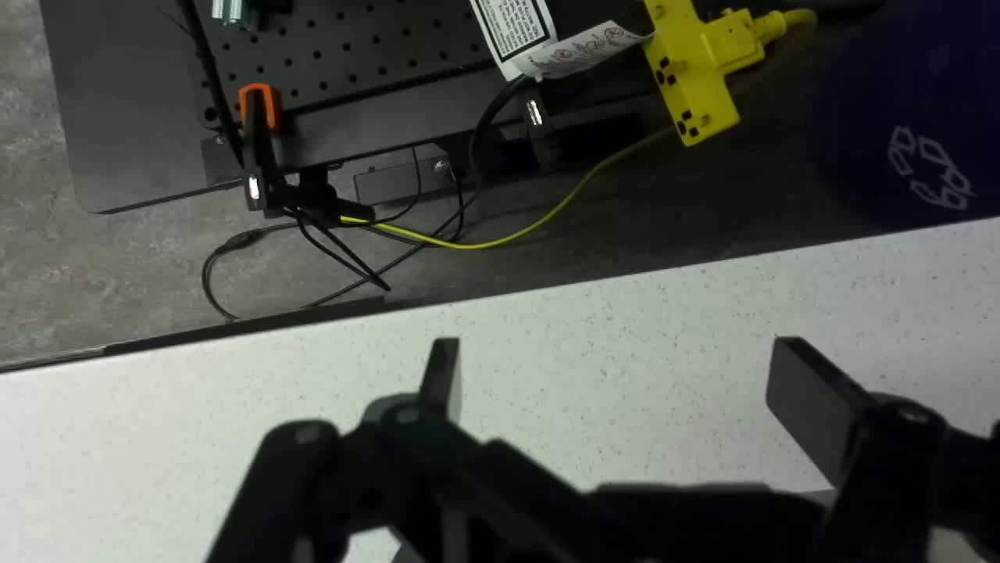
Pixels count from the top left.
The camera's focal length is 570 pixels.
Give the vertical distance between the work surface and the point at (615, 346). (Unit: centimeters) 0.0 cm
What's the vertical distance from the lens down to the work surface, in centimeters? 38.9 cm
